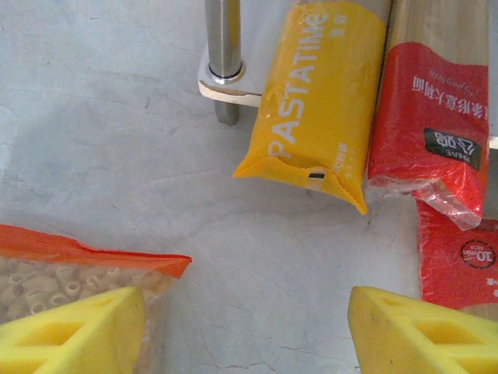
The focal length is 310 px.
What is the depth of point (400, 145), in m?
0.18
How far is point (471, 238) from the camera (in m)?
0.23
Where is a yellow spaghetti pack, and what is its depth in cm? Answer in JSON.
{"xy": [310, 138], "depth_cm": 18.2}
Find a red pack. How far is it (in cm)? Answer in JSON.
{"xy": [429, 151], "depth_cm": 17.9}
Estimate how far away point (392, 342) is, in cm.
6.8
